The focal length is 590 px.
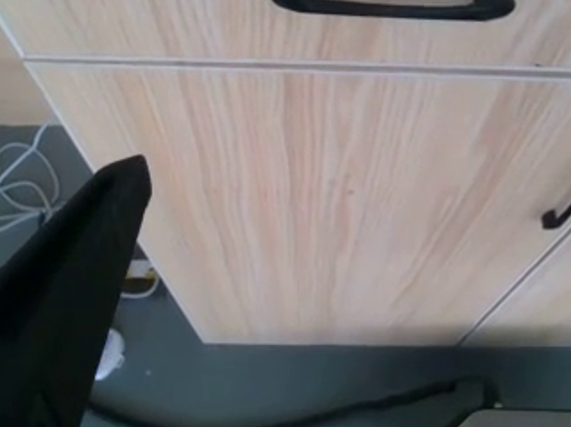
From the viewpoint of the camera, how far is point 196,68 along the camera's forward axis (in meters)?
0.349

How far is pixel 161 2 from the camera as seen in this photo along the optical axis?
0.306 metres

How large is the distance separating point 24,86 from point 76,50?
787mm

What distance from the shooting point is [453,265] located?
61.7 centimetres

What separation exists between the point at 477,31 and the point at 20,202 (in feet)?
3.109

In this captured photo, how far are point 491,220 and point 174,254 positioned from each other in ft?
1.005

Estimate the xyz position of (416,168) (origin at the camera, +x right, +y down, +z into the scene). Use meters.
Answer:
(0.100, -0.034, 0.443)

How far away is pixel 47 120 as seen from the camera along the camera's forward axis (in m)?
1.129

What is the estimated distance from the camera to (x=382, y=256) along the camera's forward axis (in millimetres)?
599

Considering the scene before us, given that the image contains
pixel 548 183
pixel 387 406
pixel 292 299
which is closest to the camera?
pixel 548 183

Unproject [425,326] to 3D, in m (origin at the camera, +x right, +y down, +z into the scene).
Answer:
(0.198, 0.158, 0.823)

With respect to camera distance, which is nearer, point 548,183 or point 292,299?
point 548,183

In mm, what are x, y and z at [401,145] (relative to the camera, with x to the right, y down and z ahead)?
(84, -48, 415)

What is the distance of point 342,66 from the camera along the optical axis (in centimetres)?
34.4

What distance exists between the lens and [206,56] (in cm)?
34.0

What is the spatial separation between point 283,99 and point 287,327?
51.5 cm

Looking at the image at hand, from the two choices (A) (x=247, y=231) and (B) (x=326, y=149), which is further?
(A) (x=247, y=231)

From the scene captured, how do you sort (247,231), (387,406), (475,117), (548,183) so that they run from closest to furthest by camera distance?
1. (475,117)
2. (548,183)
3. (247,231)
4. (387,406)

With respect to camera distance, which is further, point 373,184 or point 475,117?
point 373,184

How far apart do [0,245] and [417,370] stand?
0.722 meters

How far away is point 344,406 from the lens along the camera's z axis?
2.992 feet

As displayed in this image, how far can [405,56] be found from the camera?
1.093 ft

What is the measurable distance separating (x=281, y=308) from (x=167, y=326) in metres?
0.295
